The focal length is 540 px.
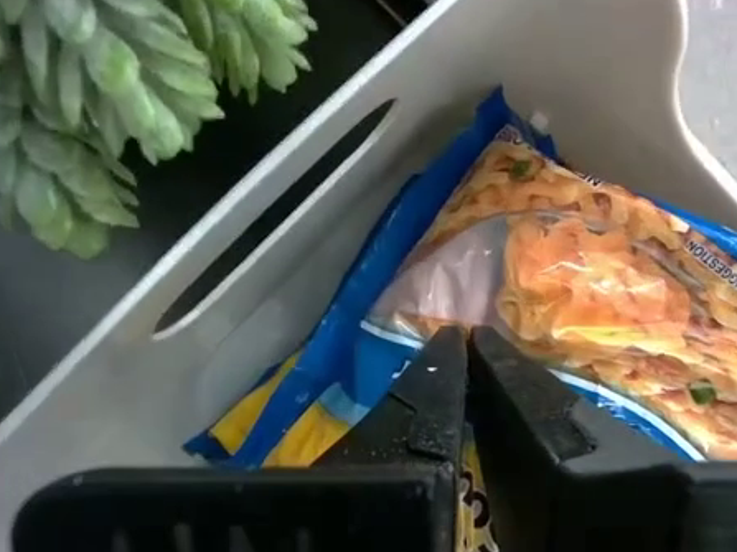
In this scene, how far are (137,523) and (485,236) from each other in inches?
3.79

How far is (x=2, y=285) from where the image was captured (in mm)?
132

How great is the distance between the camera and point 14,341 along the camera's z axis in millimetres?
133

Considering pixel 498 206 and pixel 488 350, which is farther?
pixel 498 206

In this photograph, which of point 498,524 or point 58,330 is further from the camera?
point 58,330

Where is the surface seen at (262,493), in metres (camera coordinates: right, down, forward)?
(-0.007, 0.014, 0.035)

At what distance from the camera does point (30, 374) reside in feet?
0.44

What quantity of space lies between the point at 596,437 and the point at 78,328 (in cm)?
11.9

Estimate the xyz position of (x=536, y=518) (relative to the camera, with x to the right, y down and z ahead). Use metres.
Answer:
(0.020, 0.029, 0.063)

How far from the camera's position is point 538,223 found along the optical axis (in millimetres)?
117

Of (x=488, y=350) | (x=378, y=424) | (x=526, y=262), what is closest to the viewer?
(x=378, y=424)

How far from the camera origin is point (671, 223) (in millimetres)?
112

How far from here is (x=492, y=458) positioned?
84mm

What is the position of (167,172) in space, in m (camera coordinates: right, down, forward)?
(-0.047, -0.025, 0.131)

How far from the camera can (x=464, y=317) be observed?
117 millimetres

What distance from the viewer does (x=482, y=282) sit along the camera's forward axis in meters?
0.12

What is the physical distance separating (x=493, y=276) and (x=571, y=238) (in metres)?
0.02

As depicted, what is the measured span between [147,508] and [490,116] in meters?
0.12

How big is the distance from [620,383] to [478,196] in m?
0.05

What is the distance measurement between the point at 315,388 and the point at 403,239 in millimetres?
41

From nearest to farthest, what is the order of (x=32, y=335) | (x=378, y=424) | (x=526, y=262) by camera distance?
(x=378, y=424) < (x=526, y=262) < (x=32, y=335)

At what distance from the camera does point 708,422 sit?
0.324 feet

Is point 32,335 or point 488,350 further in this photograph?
point 32,335
